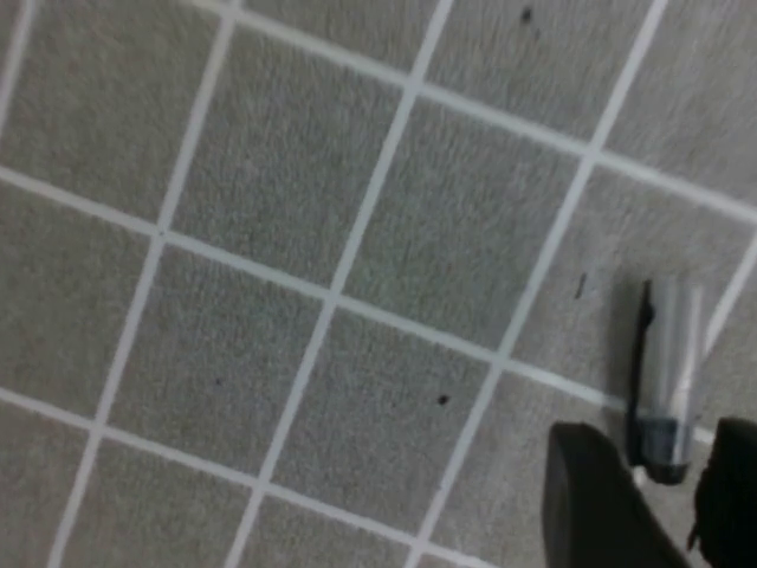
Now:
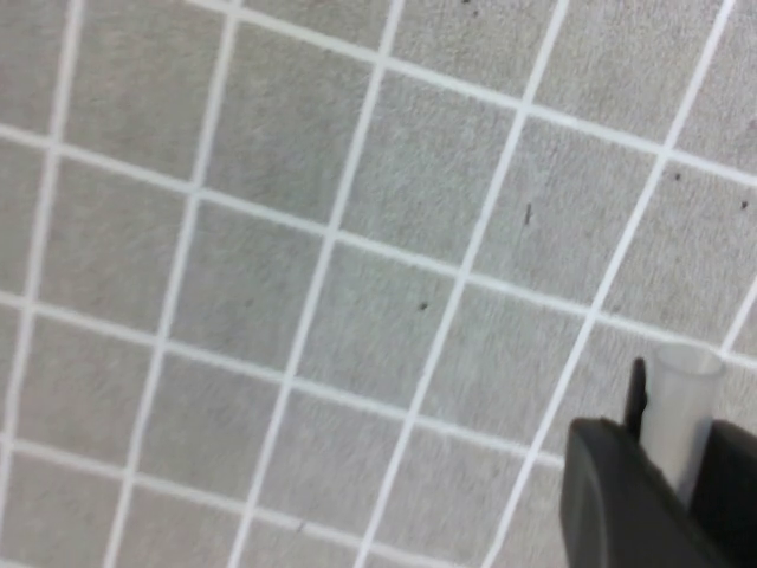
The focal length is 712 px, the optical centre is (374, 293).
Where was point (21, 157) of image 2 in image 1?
out of view
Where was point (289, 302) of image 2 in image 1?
[271, 383]
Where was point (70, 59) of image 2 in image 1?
out of view
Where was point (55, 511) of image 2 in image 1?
out of view
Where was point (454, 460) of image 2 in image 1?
out of view
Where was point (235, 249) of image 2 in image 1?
[206, 310]
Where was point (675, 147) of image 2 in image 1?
out of view
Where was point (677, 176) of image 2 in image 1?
out of view
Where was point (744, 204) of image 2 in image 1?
out of view
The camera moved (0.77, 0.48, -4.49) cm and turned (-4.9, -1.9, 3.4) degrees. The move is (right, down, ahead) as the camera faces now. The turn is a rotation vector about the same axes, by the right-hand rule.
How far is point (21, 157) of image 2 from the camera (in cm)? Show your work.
Same point in image 1: out of view, so can't triangulate
Depth ≈ 19.2 cm
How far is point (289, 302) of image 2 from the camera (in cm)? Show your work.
Same point in image 1: (271, 383)
Lens distortion: small
With the camera's turn undone = (271, 383) rotated by (4.9, 1.9, -3.4) degrees = (299, 327)
Disparity in y = 327 - 302 = 25 px
Pixels from centre = 327 - 293 = 34 px
Depth = (focal length · move down - pixels from centre · move ahead) / disparity = (712 · 0.48 - 34 · (-4.49)) / 25 = (341.76 - (-152.66)) / 25 = 494.42 / 25 = 19.8 cm
